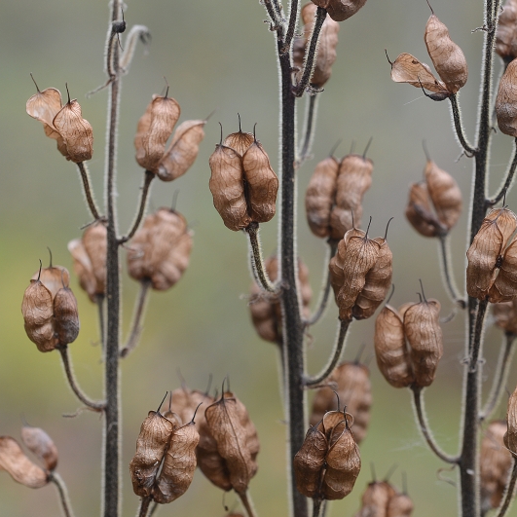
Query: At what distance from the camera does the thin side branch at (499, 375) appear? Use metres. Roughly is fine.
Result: 0.20 meters
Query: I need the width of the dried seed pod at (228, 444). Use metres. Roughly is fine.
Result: 0.01 meters
